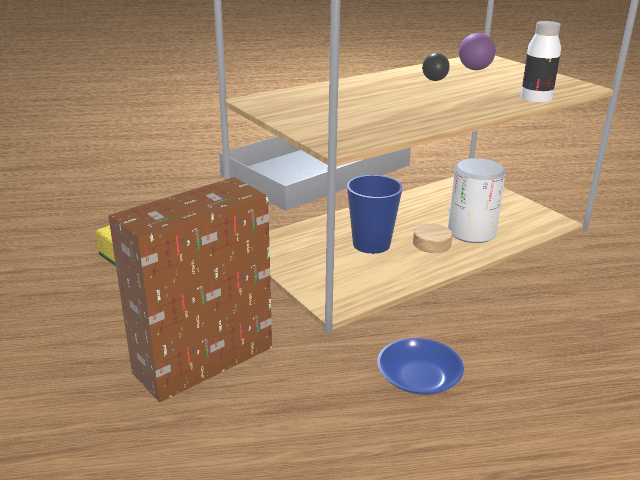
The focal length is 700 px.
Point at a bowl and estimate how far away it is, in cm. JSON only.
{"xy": [420, 366], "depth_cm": 79.7}
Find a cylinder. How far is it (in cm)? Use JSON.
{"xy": [432, 238], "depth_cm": 101.5}
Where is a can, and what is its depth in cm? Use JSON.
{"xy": [476, 200], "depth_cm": 100.9}
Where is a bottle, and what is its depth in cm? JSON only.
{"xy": [542, 63], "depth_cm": 91.9}
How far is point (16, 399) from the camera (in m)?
0.747
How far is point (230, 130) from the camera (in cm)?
148.6
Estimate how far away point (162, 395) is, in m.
0.742
